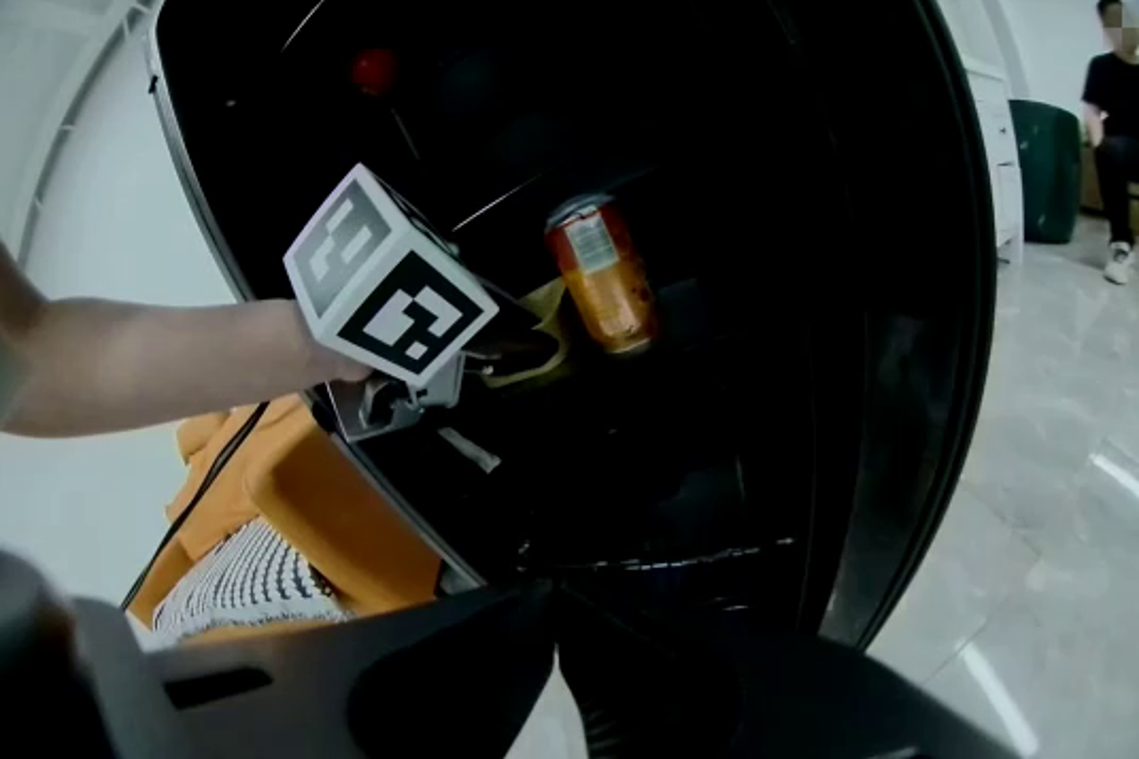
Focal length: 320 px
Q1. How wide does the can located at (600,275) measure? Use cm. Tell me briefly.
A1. Side to side, the width of the can located at (600,275) is about 5.7 centimeters.

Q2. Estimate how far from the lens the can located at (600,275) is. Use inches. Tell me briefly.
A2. The depth of the can located at (600,275) is 8.5 inches.

